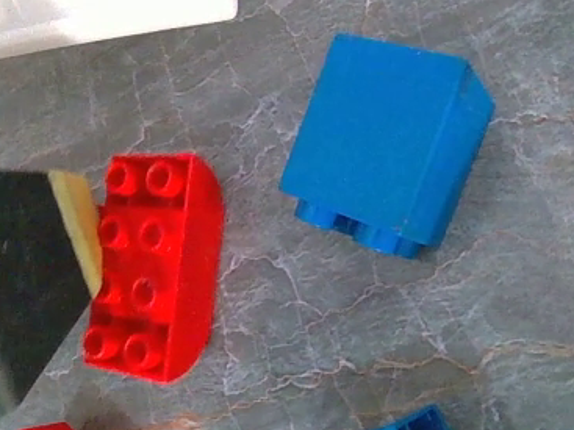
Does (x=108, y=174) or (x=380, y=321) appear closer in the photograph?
(x=380, y=321)

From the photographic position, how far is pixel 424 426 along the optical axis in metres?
0.139

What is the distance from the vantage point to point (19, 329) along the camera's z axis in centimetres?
14.1

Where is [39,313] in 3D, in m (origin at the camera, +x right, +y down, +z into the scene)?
(-0.060, 0.024, 0.146)

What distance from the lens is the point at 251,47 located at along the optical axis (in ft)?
0.621

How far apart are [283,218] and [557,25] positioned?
0.278 feet

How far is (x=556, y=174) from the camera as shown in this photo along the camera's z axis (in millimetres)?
143

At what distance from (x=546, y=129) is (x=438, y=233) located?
1.38 inches

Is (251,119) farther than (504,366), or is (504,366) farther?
(251,119)

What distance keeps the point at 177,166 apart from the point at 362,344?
0.069 m

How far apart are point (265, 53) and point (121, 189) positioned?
0.060 metres

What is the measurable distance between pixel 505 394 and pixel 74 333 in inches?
5.53

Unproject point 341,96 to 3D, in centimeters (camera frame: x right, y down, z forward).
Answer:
(1.2, -2.6, 13.7)

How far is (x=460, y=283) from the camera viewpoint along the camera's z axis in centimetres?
15.0

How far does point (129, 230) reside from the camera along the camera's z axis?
0.173 meters

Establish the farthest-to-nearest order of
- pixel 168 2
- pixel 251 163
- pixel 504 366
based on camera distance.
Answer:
pixel 251 163, pixel 168 2, pixel 504 366

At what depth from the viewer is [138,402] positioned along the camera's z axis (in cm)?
19.1

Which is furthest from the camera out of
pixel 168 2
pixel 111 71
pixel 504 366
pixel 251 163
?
pixel 111 71

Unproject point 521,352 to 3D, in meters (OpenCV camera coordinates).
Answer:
(0.054, 0.032, 0.142)

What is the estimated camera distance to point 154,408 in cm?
18.8

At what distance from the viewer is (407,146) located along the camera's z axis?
0.128 metres

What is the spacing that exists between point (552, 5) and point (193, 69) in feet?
0.352
